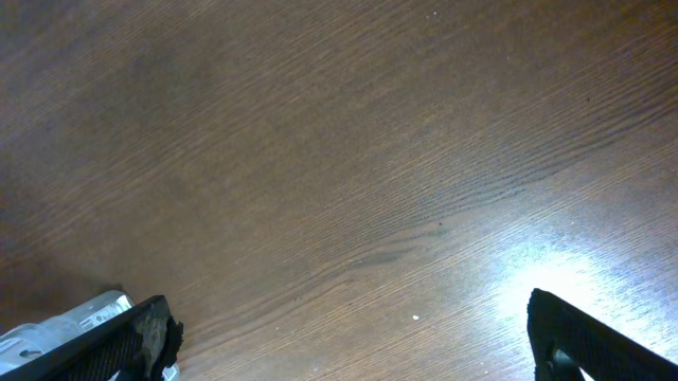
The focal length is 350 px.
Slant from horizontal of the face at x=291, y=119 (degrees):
0°
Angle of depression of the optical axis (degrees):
82°
